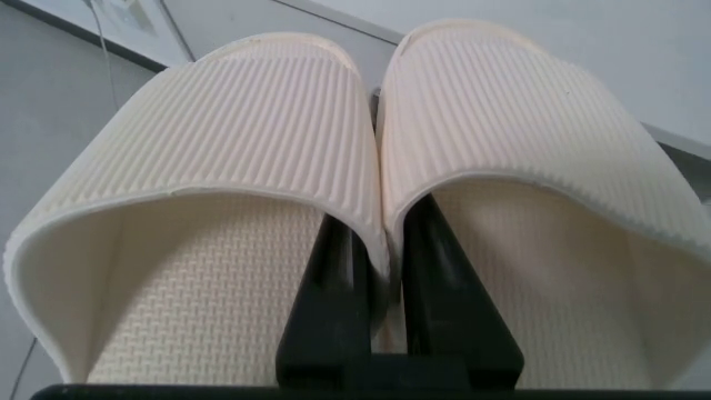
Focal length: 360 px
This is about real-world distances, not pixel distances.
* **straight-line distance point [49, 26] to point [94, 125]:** 32.1 cm
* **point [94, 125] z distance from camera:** 123.7 cm
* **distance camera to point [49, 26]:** 102.2 cm
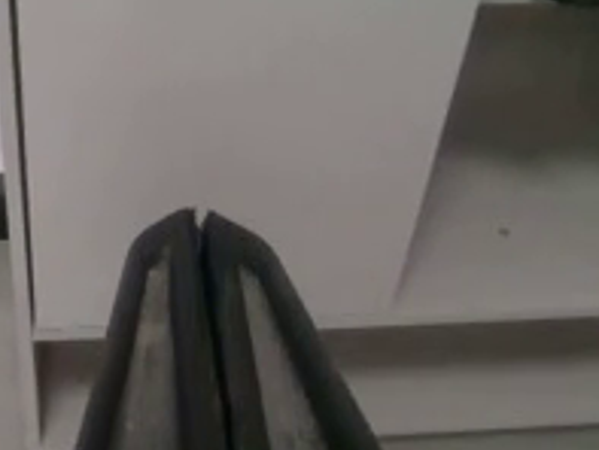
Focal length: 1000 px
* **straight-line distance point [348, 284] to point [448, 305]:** 9.5 cm
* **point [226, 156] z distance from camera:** 56.4 cm
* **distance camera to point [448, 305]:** 72.1 cm
